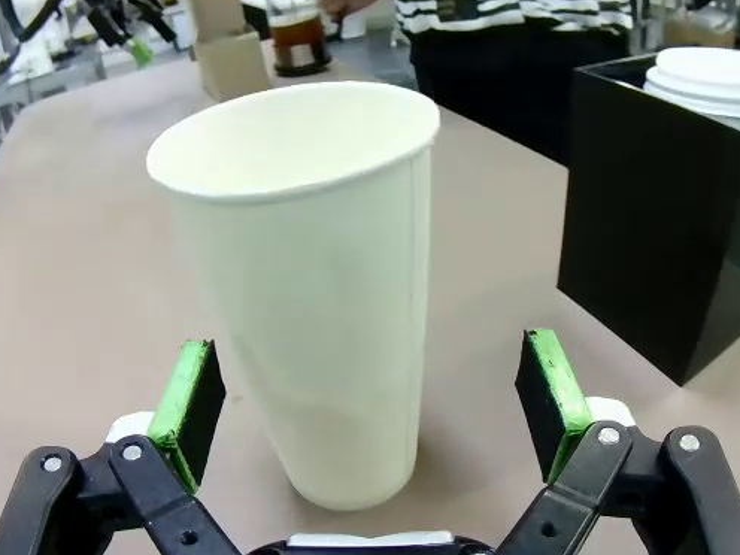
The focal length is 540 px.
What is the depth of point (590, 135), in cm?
26.3
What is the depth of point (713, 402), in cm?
22.6
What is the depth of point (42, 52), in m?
2.051
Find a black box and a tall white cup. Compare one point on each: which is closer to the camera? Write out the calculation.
Black box: pixel (685, 202), depth ≈ 21.4 cm
Tall white cup: pixel (343, 378), depth ≈ 16.3 cm
Compare the depths: 16.3 < 21.4
Closer to the camera: tall white cup
